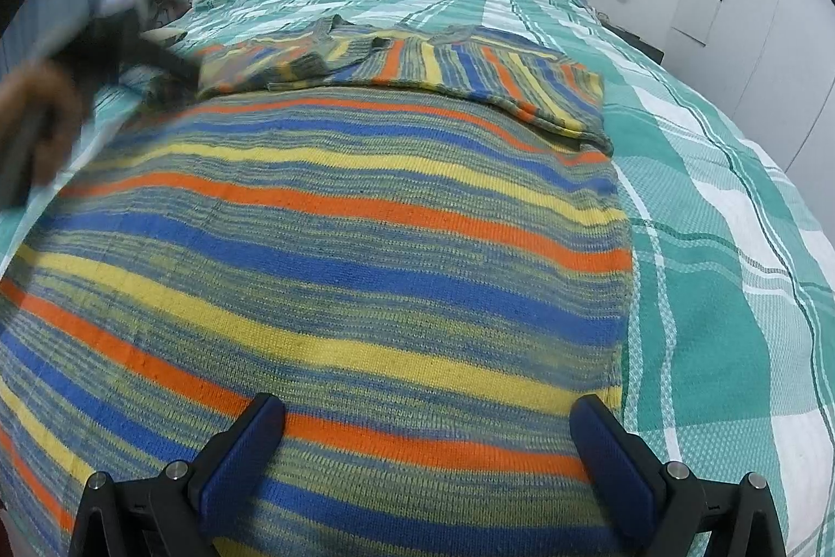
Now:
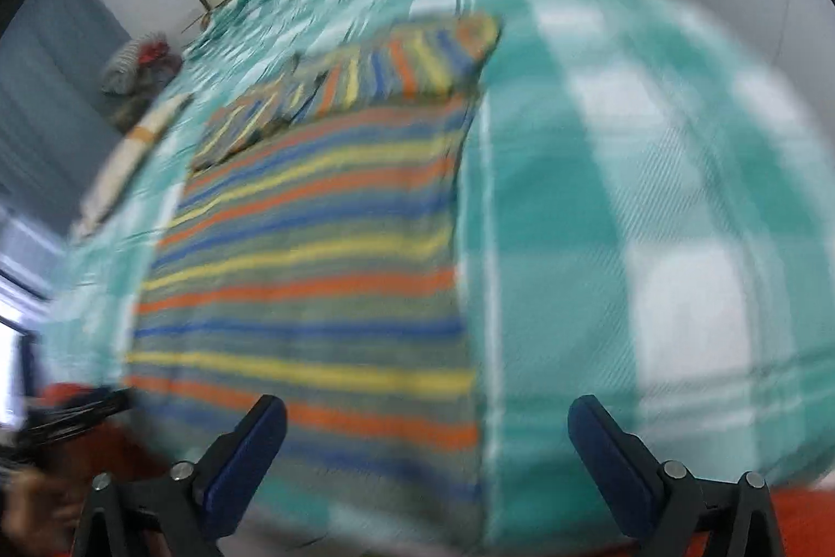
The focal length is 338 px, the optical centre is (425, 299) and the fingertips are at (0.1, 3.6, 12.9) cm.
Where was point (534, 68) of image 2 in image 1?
[661, 154]
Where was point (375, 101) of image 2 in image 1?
[473, 101]
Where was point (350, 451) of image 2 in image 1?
out of view
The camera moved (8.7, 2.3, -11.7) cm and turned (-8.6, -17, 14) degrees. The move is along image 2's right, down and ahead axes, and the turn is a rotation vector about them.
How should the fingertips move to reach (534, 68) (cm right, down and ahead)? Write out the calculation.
Same point in image 1: (661, 154)
Lens distortion: too large to triangulate
Depth ≈ 22.5 cm
Right of the camera ≈ 9.1 cm
Down from the camera ≈ -19.5 cm
Offset = (right, down, depth) − fingertips = (9.1, -19.5, 22.5) − (0.1, 3.6, 12.9) = (9.0, -23.1, 9.6) cm
Between the fingers? no
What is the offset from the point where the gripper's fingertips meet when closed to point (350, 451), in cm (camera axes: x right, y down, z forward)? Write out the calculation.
Same point in image 1: out of view, so can't triangulate
Depth ≈ 16.0 cm
Right of the camera ≈ -3.9 cm
Down from the camera ≈ 7.9 cm
Offset = (right, down, depth) − fingertips = (-3.9, 7.9, 16.0) − (0.1, 3.6, 12.9) = (-4.0, 4.3, 3.1) cm
Between the fingers? no
